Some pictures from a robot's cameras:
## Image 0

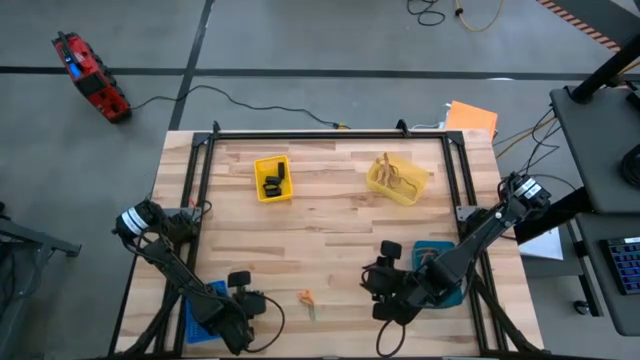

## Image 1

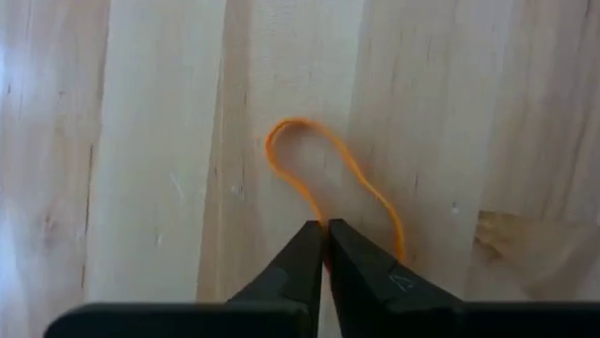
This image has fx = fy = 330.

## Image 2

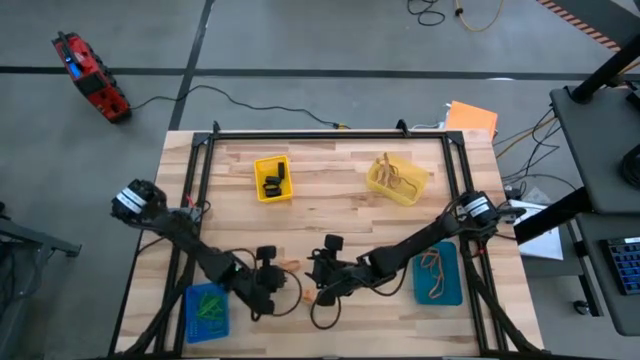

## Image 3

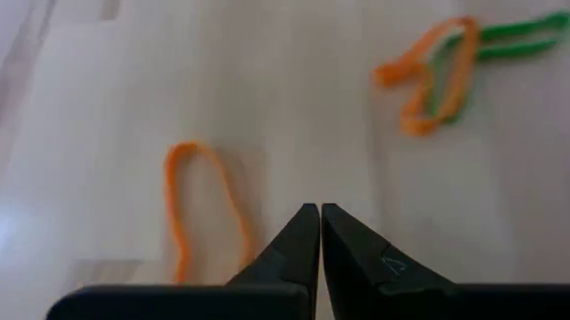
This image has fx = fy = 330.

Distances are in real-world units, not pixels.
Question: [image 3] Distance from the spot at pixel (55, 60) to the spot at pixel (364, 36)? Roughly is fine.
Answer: 17 cm

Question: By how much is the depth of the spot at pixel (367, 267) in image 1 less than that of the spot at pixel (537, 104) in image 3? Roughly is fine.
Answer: 6 cm

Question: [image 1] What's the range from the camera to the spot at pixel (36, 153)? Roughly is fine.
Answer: 12 cm

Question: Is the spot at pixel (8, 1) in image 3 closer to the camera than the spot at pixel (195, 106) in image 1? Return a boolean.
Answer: False

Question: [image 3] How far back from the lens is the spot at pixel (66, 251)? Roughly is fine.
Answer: 14 cm

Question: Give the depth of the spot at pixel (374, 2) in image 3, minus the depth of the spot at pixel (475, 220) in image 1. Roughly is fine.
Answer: 6 cm

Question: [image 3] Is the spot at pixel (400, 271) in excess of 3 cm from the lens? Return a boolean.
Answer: True

